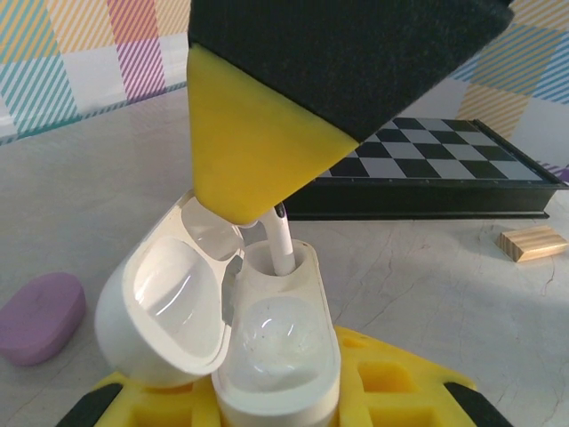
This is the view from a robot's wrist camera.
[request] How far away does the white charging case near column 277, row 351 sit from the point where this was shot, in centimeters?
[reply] About 6 centimetres
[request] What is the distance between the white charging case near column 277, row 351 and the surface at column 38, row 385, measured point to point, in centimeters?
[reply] About 22 centimetres
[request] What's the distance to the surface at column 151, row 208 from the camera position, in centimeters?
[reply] About 35 centimetres
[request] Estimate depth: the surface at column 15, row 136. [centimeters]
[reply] About 46 centimetres
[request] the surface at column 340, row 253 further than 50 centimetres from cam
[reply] No
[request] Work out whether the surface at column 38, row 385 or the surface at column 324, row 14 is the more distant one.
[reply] The surface at column 38, row 385
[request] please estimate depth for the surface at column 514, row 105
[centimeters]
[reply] About 53 centimetres
